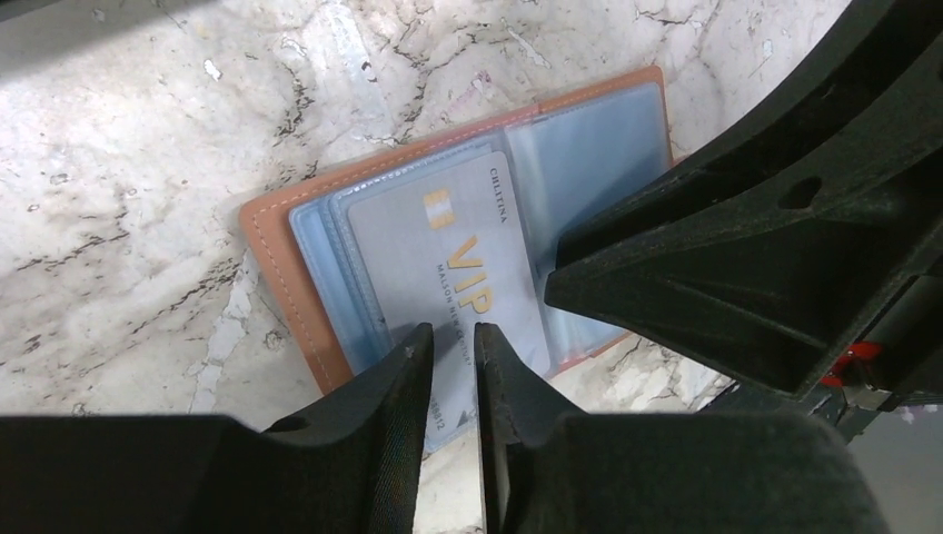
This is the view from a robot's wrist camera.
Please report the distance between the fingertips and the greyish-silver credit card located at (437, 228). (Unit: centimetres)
3.2
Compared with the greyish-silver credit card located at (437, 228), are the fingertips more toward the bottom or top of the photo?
bottom
